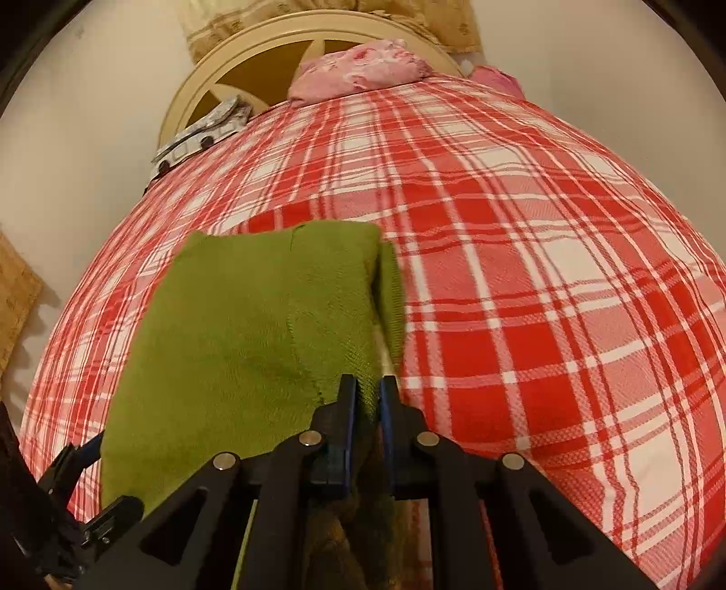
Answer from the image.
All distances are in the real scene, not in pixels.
Prompt: what is distance between the spot at 504,267 and the spot at 473,314
Response: 46 mm

Prompt: So how far away from us is the spot at 345,303 in this picture?
Response: 137 mm

Prompt: Quick one: depth of the spot at 473,314?
Response: 167 mm

Prompt: camera distance: the spot at 504,267 less than the spot at 247,109? (yes/no)
Response: yes

